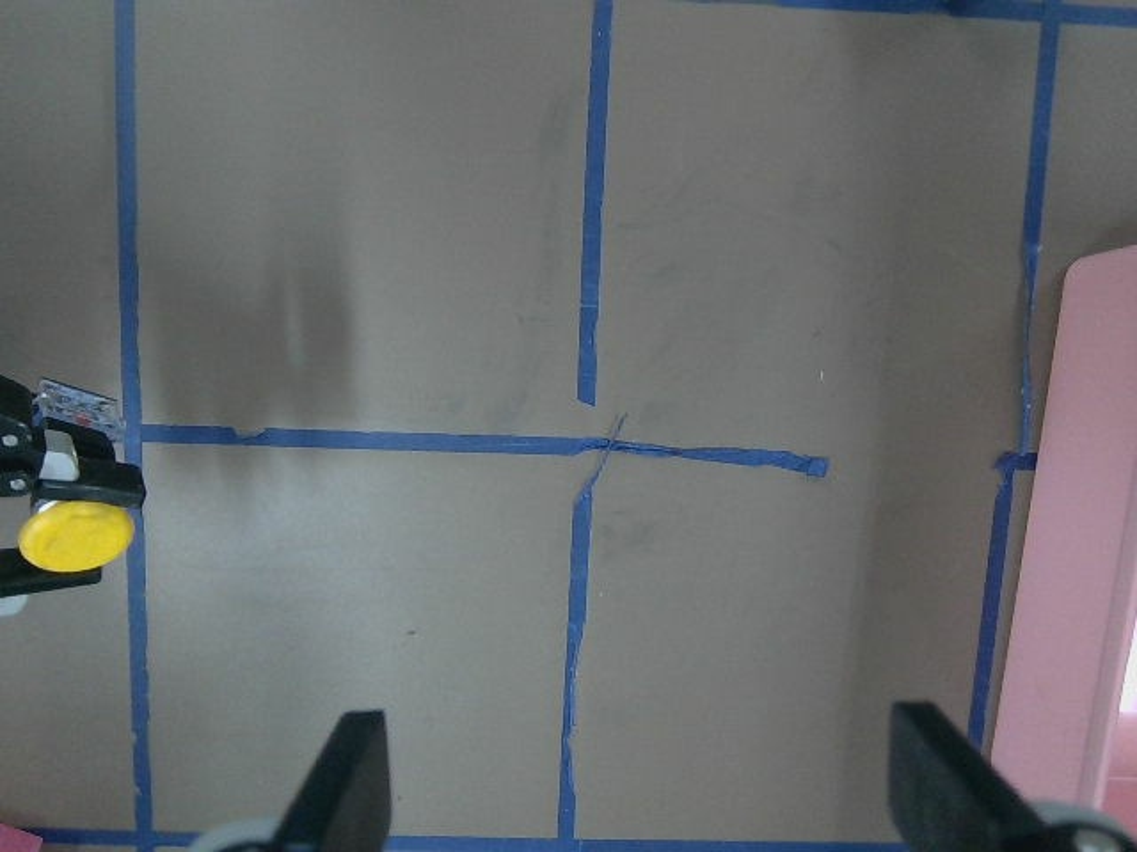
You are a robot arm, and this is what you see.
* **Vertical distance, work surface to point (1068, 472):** 3.1 centimeters
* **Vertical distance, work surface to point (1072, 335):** 1.7 centimeters
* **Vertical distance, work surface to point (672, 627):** 0.0 centimeters
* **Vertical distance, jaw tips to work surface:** 29.5 centimeters
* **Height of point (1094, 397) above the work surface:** 4.4 centimeters
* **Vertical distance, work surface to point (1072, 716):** 7.0 centimeters
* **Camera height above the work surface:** 44.6 centimeters
